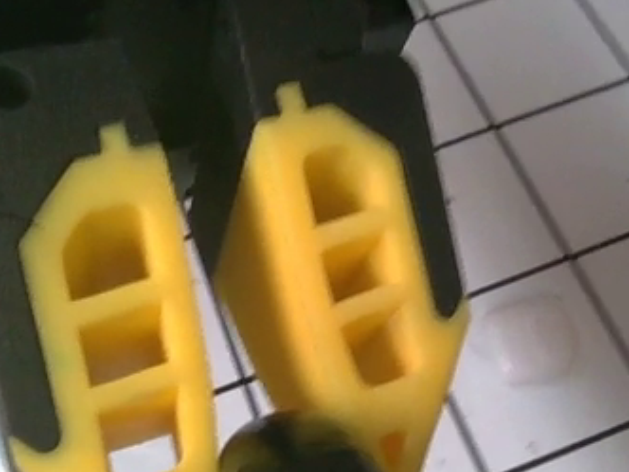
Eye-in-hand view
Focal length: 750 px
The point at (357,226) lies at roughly 106 mm from the camera.
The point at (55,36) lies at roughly 108 mm from the camera.
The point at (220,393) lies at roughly 407 mm from the camera.
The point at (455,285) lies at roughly 111 mm from the camera.
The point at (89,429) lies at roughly 90 mm from the camera.
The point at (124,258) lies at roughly 101 mm from the camera.
